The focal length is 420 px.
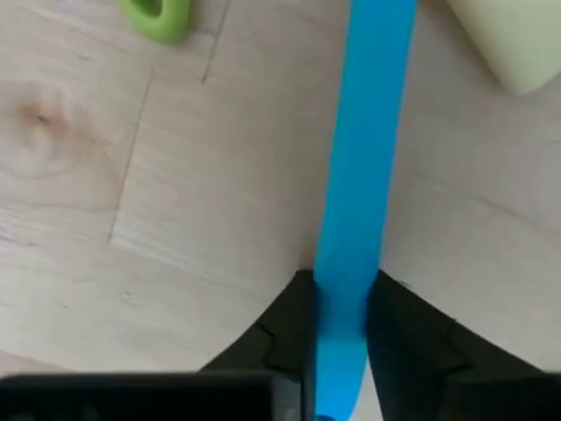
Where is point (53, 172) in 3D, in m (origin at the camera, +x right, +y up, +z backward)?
(-0.054, 0.009, -0.101)

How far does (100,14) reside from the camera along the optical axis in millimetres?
87

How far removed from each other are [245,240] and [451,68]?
2.49 inches

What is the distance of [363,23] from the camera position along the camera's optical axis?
82 mm

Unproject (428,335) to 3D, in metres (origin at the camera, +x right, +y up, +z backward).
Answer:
(0.025, -0.021, -0.068)

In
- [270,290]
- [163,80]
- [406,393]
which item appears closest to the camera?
[406,393]

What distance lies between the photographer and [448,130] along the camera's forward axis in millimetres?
95

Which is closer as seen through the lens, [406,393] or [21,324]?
[406,393]

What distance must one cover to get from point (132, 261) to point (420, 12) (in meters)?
0.091

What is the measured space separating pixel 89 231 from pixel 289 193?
0.052m

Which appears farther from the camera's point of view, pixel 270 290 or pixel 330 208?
pixel 270 290

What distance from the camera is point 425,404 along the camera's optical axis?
0.207 feet

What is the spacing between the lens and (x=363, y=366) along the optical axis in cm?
9.6

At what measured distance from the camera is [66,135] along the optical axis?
97 millimetres

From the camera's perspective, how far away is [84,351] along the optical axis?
0.407 ft

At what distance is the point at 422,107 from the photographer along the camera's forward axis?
93mm

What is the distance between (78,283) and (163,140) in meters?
0.048

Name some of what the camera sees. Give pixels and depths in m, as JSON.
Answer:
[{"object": "cream handle", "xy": [521, 30], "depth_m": 0.077}]
